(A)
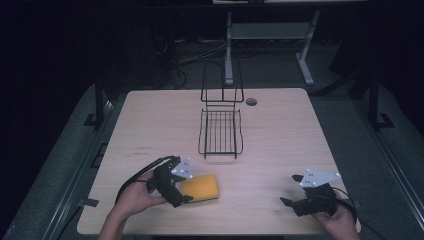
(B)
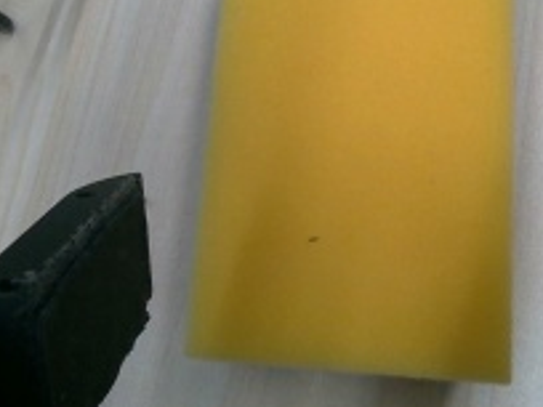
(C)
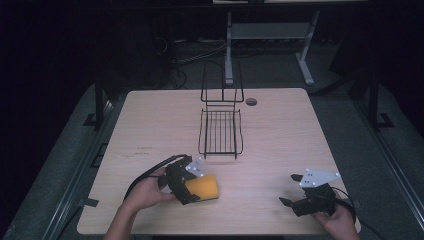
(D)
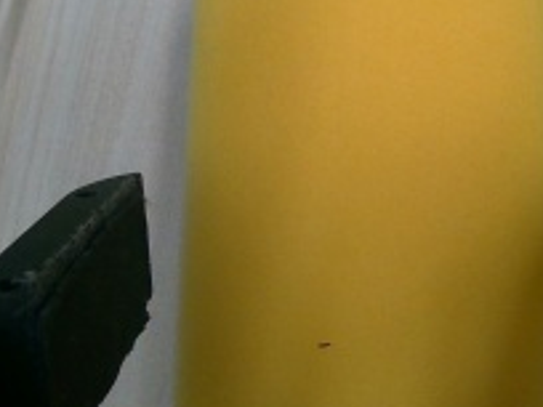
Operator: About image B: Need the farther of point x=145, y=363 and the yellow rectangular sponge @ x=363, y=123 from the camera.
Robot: I think point x=145, y=363.
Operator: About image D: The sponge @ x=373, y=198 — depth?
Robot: Maybe 102 mm.
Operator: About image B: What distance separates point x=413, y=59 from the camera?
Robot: Around 126 mm.
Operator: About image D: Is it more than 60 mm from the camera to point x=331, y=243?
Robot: yes
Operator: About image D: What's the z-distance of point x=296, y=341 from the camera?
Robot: Point x=296, y=341 sits about 102 mm away.
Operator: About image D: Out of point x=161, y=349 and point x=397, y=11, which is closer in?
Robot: It looks like point x=397, y=11 is nearer.
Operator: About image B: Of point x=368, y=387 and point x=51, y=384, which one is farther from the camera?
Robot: Point x=368, y=387, it's more distant.
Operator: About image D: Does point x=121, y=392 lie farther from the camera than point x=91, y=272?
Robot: yes
